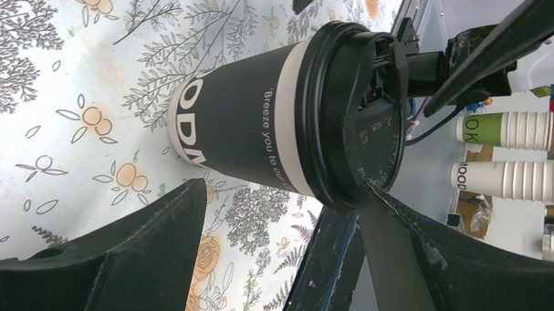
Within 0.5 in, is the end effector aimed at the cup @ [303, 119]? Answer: nope
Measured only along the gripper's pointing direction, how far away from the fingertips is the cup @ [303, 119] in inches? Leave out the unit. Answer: 0.6
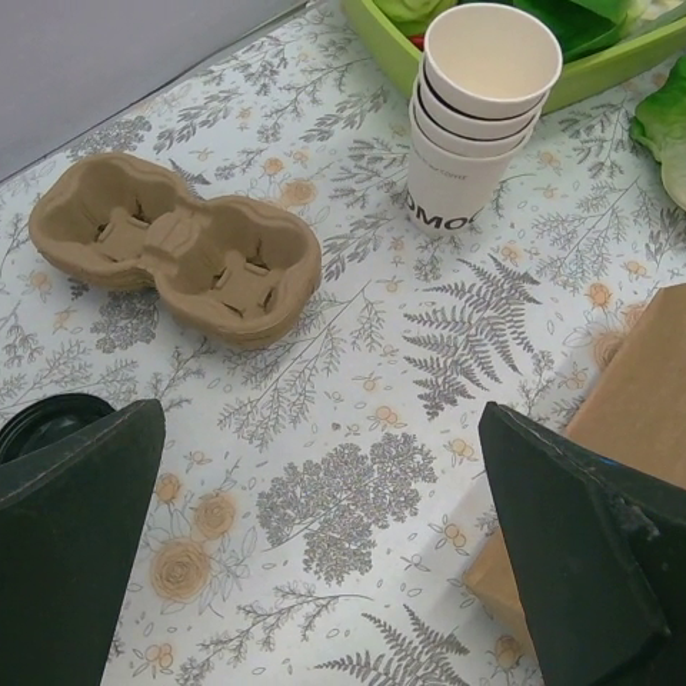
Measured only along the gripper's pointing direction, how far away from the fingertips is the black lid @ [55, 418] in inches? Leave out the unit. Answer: 4.9
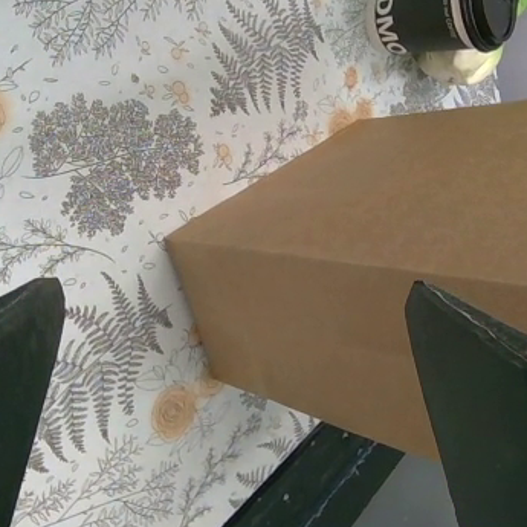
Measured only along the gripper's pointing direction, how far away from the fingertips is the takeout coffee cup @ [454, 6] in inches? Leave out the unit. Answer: 15.1
